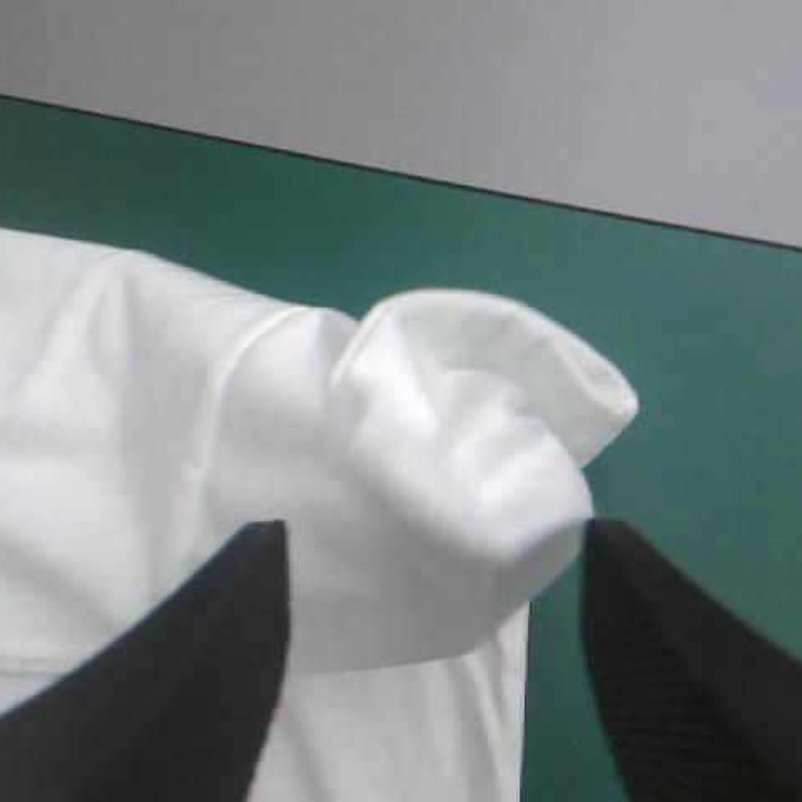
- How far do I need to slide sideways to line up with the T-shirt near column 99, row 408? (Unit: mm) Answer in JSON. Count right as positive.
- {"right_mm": -116}
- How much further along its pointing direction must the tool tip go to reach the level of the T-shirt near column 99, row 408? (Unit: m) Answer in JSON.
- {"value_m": 0.168}
